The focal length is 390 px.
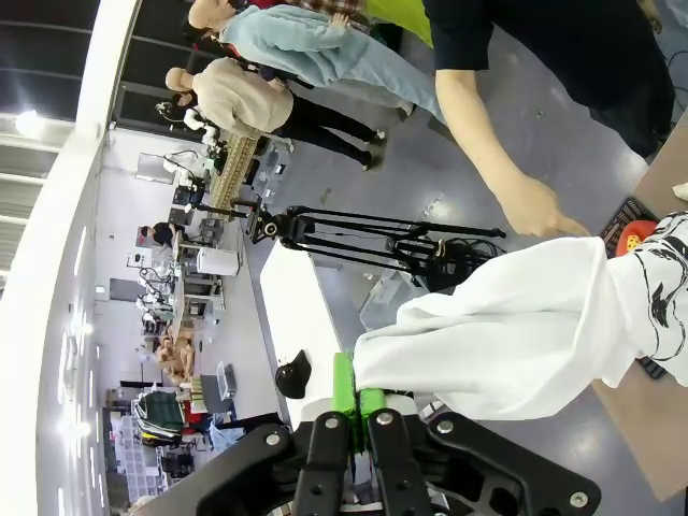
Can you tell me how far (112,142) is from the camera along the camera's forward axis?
15.054ft

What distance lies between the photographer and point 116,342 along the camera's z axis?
5.12 metres

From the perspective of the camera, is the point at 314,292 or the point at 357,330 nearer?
the point at 314,292

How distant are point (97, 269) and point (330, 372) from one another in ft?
16.57

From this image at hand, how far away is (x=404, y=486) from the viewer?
0.08m

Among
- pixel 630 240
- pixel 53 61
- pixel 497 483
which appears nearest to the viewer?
pixel 497 483

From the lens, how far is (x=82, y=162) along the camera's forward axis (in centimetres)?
400.0

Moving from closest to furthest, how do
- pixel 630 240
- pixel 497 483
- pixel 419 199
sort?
pixel 497 483 → pixel 630 240 → pixel 419 199

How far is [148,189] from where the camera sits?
5086mm

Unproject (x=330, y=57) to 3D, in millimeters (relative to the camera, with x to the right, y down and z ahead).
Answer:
(-52, -949, 1667)

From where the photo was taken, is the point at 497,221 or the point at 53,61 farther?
the point at 53,61

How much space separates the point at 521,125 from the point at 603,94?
113.9cm

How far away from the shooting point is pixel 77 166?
3.96 metres

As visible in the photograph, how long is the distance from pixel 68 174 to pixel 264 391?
349.5 centimetres

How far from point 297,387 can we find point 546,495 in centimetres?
171.4

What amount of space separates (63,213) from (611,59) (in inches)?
190.47

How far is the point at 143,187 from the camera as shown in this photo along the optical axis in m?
5.05

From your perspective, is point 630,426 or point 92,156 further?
point 92,156

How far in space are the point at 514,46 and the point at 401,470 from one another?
239.0 centimetres

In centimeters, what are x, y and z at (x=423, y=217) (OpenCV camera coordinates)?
(51.2, -25.9, 240.3)

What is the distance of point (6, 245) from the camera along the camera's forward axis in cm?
354.3

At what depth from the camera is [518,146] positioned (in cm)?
185.0

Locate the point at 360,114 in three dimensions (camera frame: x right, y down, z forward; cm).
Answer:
(15.7, -119.4, 307.1)
